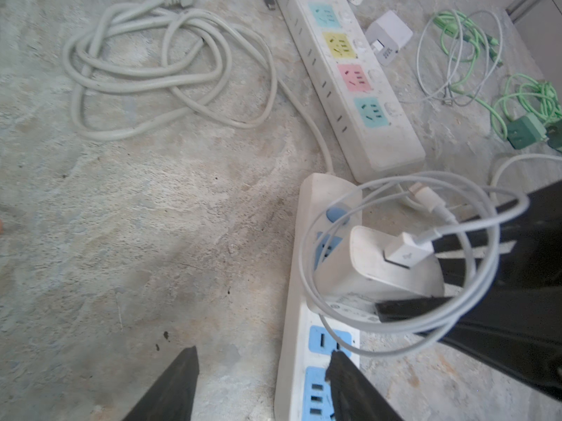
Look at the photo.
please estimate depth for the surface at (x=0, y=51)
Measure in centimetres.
17.7 centimetres
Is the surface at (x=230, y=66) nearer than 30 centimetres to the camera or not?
yes
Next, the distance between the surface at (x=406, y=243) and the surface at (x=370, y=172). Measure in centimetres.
15.1 centimetres
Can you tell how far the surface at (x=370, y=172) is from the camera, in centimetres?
24.3 centimetres
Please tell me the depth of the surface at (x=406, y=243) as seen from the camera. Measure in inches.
4.1 inches
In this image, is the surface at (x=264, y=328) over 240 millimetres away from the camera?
no
